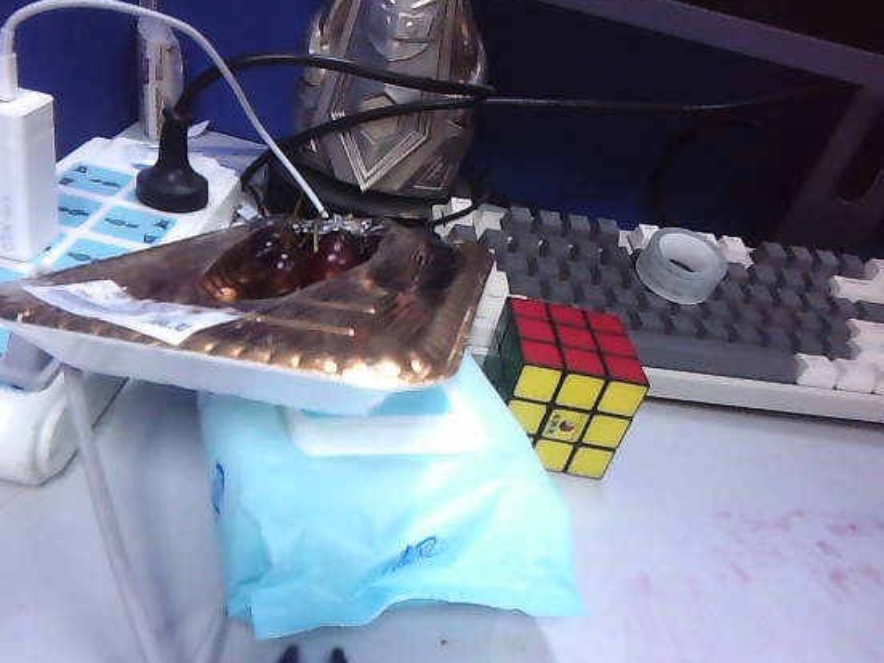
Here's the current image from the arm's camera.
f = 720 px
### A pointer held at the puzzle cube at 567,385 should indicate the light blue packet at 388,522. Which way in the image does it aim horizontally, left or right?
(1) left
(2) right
1

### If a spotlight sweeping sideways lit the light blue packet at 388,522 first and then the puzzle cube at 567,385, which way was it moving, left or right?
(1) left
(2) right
2

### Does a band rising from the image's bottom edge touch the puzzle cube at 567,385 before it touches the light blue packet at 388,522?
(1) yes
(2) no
2

